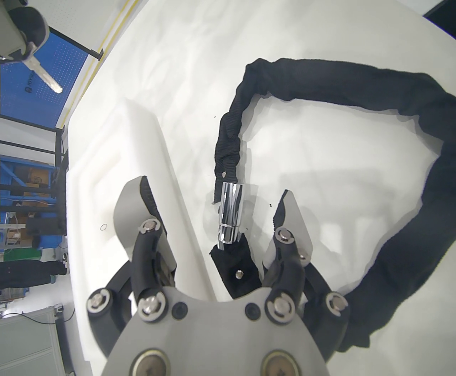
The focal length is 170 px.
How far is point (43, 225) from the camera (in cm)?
163.7
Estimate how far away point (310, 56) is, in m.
0.149
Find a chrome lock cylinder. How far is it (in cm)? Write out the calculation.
Position in the image: (230, 214)
Edges: (227, 244), (233, 183)
Size in the image = √((233 - 227)² + (244 - 183)²) = 61 px
Real size ≈ 4.9 cm
Distance from the camera = focal length · real size / size in the image = 170 · 4.9 / 61 = 13.7 cm
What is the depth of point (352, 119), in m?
0.125
